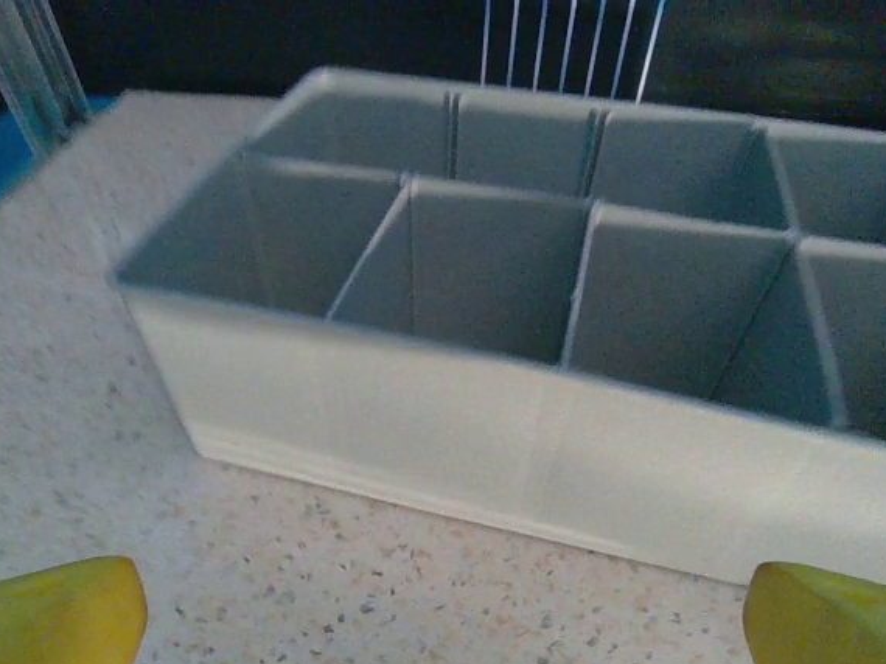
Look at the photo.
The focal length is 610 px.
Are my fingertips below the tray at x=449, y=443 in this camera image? yes
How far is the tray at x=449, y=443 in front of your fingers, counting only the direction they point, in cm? 7.5
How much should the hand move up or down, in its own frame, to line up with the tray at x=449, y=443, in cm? down 2.2
